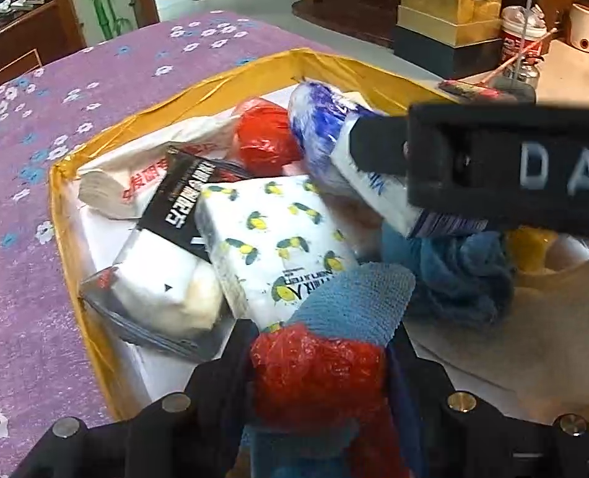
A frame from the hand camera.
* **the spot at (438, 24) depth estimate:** 171.0 centimetres
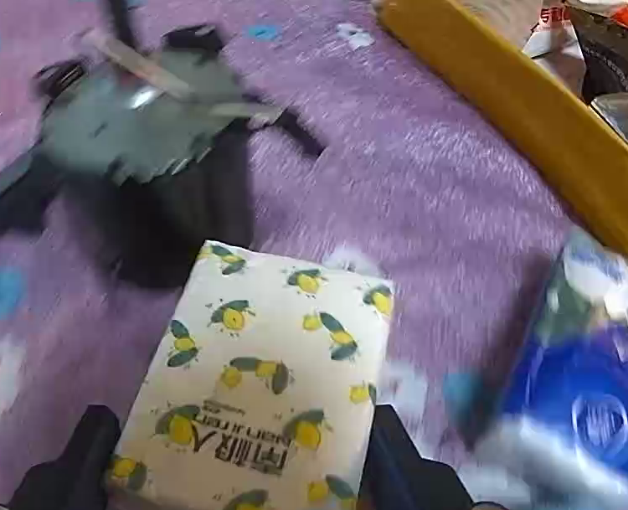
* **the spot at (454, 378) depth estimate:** 14.6 centimetres
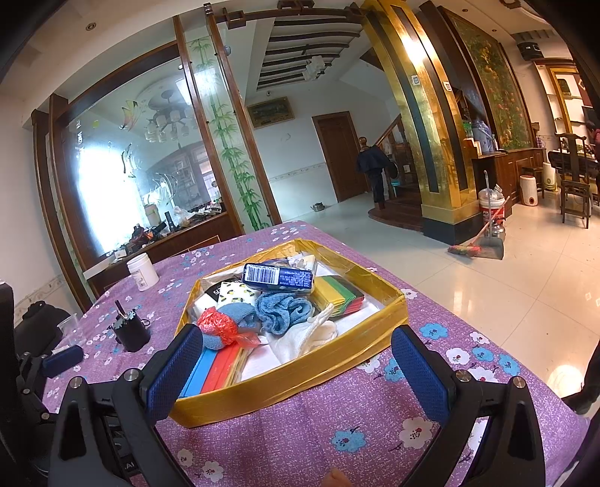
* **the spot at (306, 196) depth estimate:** 477.5 centimetres
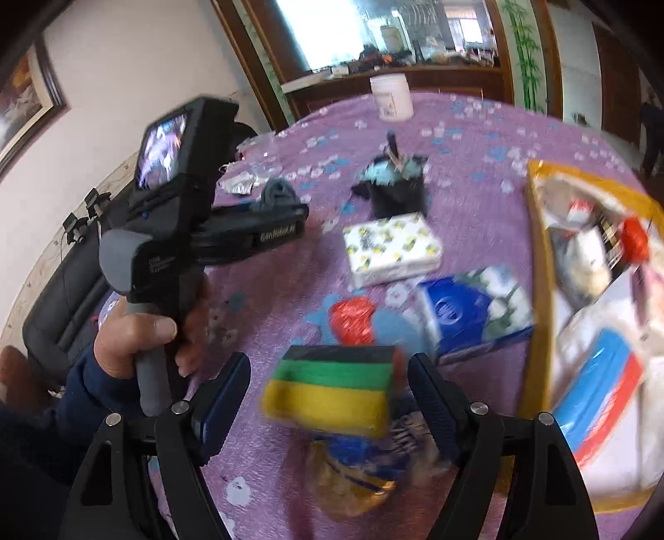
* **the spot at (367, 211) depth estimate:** 27.1 centimetres
